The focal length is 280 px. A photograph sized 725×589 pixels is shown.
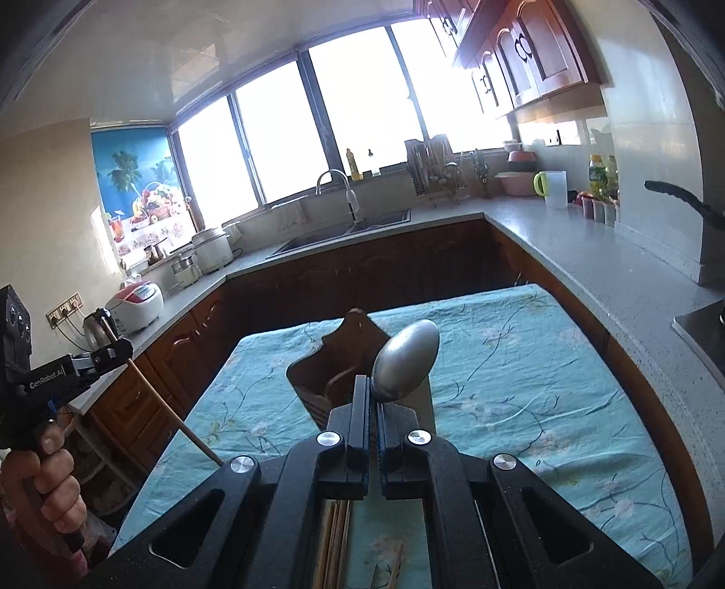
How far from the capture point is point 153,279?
1.439 metres

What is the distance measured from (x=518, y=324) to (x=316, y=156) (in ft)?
6.114

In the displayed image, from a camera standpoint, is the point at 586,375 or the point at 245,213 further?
the point at 245,213

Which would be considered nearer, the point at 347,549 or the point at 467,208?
the point at 347,549

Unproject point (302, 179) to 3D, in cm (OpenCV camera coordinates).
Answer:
(-48.8, -98.2, 188.0)

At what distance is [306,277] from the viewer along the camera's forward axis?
4.648 ft

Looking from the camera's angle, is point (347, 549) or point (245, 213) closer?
point (347, 549)

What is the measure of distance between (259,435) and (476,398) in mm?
341

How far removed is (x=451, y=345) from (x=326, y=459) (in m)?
0.439

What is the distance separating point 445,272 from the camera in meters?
1.295

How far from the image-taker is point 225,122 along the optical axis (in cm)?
166.9

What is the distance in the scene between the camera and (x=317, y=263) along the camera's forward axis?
1372 millimetres

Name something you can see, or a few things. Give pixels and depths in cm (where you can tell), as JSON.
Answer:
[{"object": "grey kitchen counter", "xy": [567, 244], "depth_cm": 58.9}, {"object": "wooden utensil holder", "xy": [338, 363], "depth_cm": 32.7}, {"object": "sink", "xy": [349, 231]}, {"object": "metal spoon", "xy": [406, 360], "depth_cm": 10.1}, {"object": "teal cloth", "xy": [521, 363], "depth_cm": 38.6}]

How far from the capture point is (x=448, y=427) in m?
0.331

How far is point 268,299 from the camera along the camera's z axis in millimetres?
1507

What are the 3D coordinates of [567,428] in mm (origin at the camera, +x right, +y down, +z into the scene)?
(246, 145, 257)

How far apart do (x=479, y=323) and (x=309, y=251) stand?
3.371 ft

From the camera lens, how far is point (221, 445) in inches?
15.36
